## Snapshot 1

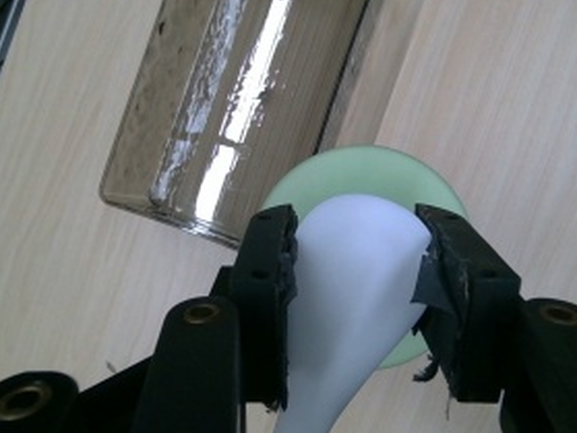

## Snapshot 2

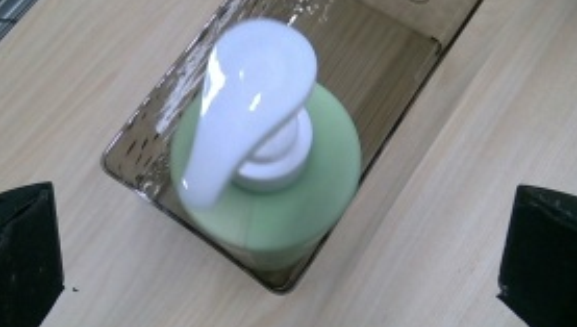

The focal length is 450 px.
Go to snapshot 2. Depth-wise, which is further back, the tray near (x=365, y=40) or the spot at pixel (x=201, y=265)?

the tray near (x=365, y=40)

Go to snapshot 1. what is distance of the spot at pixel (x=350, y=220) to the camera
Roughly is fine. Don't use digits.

ten centimetres

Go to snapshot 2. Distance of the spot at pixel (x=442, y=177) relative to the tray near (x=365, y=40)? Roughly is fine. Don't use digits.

fourteen centimetres

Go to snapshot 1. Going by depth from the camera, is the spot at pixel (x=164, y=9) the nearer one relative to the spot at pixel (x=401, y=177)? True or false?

false

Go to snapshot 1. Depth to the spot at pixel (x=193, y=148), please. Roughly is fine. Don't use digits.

forty-two centimetres

